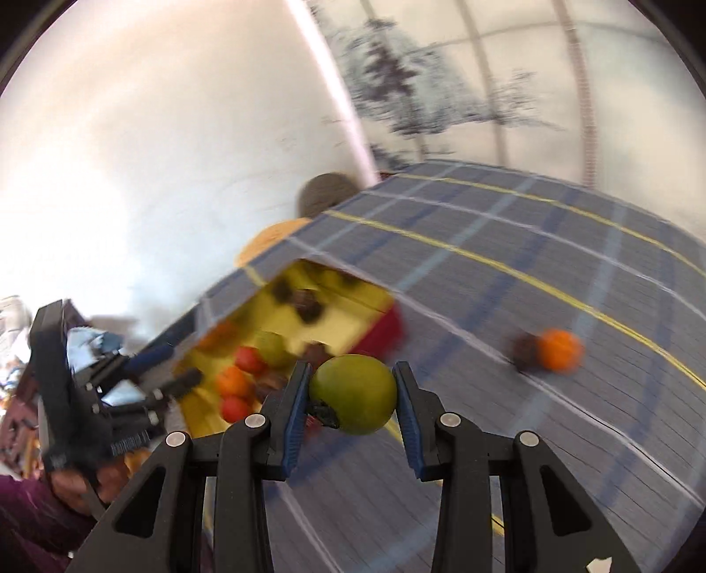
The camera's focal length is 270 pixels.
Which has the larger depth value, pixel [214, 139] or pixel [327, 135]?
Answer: Pixel [327, 135]
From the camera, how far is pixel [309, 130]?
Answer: Approximately 1.47 m
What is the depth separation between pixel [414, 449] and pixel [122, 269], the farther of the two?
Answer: Approximately 1.16 m
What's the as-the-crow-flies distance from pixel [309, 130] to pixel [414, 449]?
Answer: Approximately 1.82 m
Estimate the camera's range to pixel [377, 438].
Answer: Approximately 0.20 m
